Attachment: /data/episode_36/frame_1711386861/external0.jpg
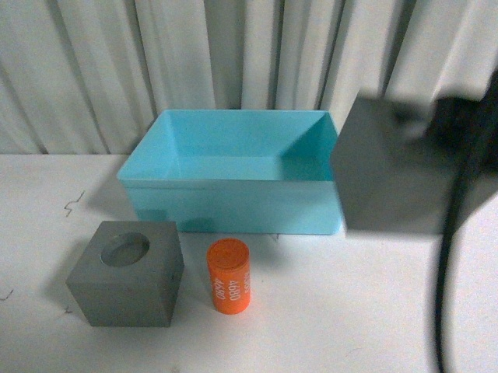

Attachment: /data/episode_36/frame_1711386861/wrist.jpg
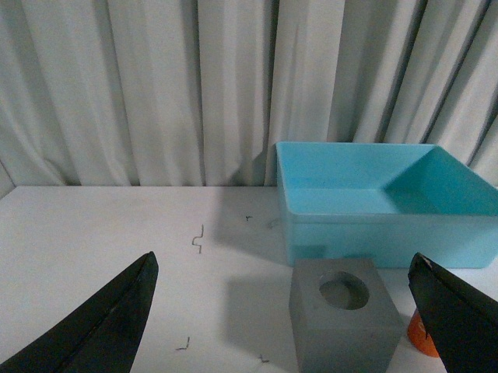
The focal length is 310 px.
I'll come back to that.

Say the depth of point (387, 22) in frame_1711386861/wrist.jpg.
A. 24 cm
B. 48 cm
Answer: B. 48 cm
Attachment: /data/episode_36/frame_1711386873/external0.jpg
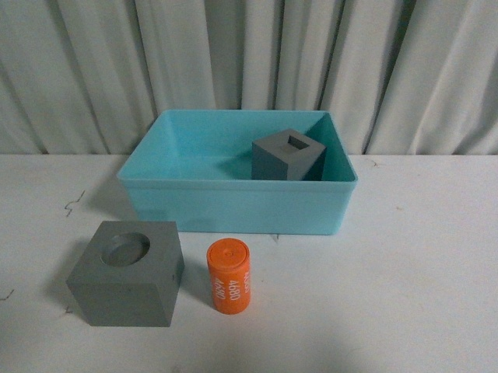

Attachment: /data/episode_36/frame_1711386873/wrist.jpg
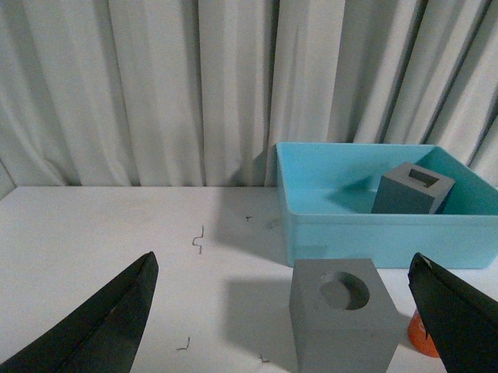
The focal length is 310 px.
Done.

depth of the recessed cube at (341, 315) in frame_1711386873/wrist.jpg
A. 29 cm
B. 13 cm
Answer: A. 29 cm
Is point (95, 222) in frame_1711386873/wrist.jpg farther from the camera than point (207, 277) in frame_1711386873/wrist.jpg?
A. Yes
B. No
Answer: A. Yes
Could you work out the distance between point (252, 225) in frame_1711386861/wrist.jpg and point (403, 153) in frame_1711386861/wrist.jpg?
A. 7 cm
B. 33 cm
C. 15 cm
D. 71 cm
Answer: B. 33 cm
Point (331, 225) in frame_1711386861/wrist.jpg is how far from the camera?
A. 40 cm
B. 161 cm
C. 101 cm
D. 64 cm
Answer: A. 40 cm
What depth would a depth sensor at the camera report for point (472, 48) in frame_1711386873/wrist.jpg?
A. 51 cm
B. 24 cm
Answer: A. 51 cm
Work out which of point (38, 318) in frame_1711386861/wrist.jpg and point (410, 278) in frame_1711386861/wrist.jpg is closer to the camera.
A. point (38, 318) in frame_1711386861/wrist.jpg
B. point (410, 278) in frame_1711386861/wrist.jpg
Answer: B. point (410, 278) in frame_1711386861/wrist.jpg
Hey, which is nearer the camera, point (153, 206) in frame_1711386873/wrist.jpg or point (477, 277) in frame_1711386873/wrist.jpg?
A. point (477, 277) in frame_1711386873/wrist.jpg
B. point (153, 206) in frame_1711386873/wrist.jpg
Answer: A. point (477, 277) in frame_1711386873/wrist.jpg
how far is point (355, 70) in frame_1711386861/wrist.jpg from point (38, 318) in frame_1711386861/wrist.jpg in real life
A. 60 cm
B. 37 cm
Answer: A. 60 cm
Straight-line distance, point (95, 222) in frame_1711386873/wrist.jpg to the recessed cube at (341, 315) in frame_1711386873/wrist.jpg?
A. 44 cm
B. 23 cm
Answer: A. 44 cm
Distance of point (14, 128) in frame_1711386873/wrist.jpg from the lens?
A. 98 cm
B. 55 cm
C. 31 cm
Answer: B. 55 cm
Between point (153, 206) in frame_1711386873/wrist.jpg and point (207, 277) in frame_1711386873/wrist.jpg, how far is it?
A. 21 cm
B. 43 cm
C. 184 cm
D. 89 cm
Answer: A. 21 cm
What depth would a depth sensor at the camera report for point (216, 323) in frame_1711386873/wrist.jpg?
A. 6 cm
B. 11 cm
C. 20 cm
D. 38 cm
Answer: D. 38 cm
